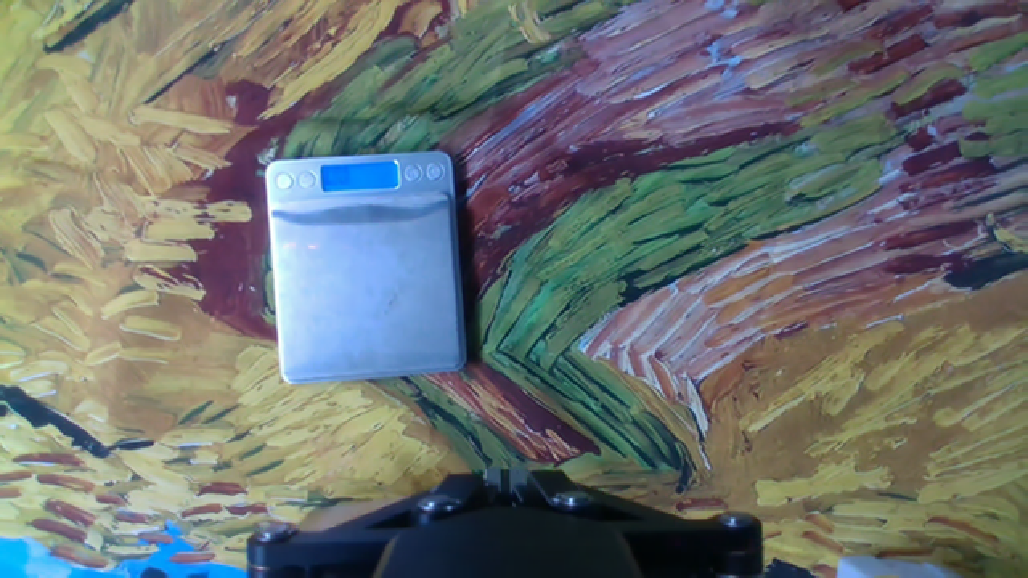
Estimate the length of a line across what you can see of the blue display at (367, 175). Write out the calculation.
Actual size ≈ 4.1 cm
Endpoints: (321, 179), (397, 174)
Apparent size = √((397 - 321)² + (179 - 174)²) = 76 px
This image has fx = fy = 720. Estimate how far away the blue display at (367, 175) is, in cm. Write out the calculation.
Depth = focal length · actual size / apparent size = 720 · 4.1 / 76 = 38.8 cm
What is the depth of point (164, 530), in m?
0.406
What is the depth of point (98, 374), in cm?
40.4
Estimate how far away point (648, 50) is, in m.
0.410
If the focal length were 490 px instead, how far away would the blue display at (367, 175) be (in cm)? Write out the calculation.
Depth = focal length · actual size / apparent size = 490 · 4.1 / 76 = 26.4 cm
